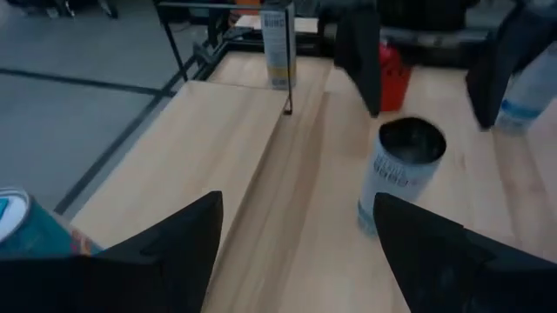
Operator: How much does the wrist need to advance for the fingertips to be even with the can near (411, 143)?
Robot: Looks like 13.0 centimeters.
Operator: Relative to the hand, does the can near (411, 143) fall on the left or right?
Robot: Should be right.
